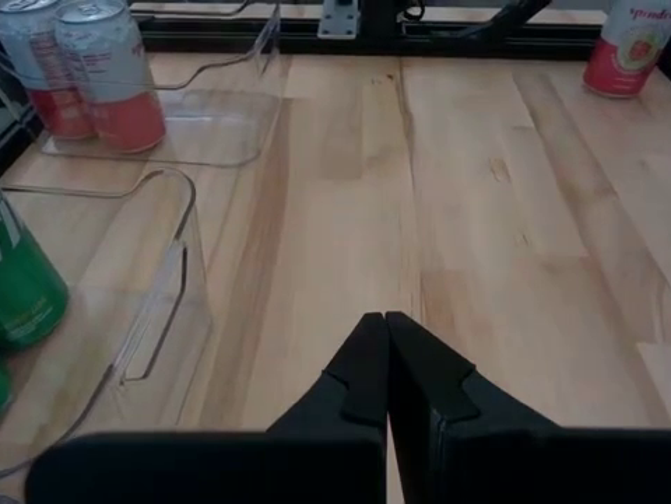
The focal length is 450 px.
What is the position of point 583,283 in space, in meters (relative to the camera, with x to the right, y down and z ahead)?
(0.186, 0.024, 0.337)

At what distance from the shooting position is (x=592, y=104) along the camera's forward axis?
0.520 metres

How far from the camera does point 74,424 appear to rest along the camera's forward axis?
10.35 inches

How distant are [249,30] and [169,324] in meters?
0.472

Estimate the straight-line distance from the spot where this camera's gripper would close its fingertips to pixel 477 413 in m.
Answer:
0.050

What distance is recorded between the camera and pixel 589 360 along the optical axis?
0.958 feet

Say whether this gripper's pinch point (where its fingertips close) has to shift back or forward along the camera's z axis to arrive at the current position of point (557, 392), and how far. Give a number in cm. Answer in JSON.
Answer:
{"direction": "forward", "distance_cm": 16.7}

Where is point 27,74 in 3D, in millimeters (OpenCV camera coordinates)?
(-280, -160, 408)

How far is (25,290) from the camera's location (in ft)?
0.923

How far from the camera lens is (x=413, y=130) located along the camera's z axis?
18.94 inches

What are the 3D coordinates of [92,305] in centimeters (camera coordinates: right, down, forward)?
(-17.4, 3.9, 32.3)

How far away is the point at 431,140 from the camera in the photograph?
18.44 inches

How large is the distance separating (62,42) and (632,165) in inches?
20.77

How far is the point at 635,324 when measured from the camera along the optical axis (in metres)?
0.312

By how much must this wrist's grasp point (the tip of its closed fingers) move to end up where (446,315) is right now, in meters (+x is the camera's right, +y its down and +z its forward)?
(0.068, 0.024, 0.208)

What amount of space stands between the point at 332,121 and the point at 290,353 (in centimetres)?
28.9

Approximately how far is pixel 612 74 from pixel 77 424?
598 mm

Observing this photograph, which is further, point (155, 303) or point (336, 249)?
point (336, 249)

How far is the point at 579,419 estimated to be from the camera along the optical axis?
26.6 cm

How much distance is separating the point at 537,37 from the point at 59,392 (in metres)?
0.665

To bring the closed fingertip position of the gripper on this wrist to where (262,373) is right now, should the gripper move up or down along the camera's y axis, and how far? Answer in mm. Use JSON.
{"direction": "down", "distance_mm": 57}

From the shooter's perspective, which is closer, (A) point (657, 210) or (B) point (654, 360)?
(B) point (654, 360)

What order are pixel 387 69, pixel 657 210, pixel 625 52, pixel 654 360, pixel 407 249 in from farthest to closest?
pixel 387 69, pixel 625 52, pixel 657 210, pixel 407 249, pixel 654 360

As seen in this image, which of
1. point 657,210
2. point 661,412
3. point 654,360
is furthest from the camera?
point 657,210

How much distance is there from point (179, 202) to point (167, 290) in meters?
0.101

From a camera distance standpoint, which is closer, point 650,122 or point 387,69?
point 650,122

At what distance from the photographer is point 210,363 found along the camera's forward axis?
29.2 cm
